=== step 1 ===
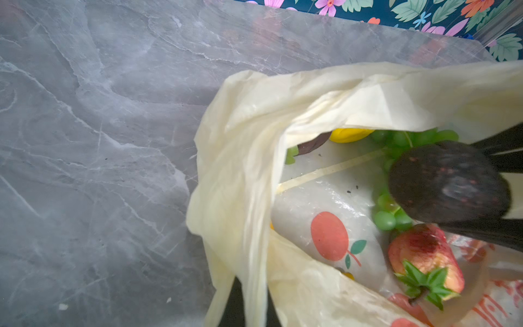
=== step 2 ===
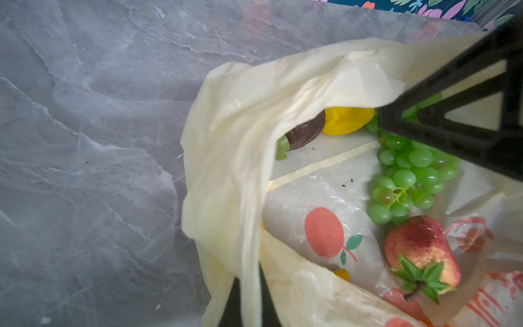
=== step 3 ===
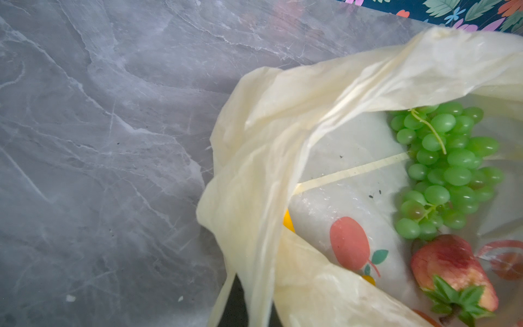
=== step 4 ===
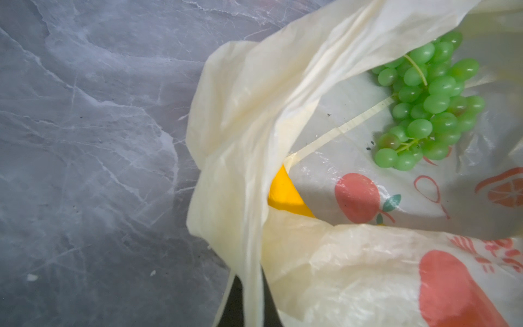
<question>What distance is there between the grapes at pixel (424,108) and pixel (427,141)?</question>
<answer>0.032 m</answer>
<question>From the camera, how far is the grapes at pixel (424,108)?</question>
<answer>0.179 m</answer>
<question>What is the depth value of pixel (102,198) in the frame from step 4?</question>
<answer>0.134 m</answer>
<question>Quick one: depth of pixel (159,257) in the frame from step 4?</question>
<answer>0.128 m</answer>
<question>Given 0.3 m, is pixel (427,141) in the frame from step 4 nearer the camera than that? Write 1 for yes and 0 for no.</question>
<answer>1</answer>
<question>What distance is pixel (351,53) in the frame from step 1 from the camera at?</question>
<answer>0.331 m</answer>
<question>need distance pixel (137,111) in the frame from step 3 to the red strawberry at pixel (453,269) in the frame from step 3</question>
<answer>0.304 m</answer>
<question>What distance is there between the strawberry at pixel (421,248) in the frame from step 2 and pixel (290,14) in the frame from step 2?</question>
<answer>0.365 m</answer>
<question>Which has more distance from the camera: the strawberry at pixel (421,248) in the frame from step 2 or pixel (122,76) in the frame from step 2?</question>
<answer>pixel (122,76) in the frame from step 2</answer>
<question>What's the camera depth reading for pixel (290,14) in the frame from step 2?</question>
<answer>0.322 m</answer>
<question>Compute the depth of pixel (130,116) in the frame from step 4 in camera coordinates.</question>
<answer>0.157 m</answer>
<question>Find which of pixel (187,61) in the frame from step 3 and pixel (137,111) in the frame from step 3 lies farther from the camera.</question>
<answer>pixel (187,61) in the frame from step 3</answer>
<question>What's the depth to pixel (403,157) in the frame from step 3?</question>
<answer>0.221 m</answer>
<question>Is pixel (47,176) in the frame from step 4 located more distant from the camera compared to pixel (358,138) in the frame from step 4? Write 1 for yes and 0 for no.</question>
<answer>0</answer>
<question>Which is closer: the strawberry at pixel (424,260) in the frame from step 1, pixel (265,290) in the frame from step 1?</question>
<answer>pixel (265,290) in the frame from step 1</answer>
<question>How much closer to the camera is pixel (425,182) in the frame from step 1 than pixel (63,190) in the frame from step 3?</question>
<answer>0.022 m</answer>
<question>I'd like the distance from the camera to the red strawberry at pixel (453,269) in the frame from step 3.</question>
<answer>0.151 m</answer>
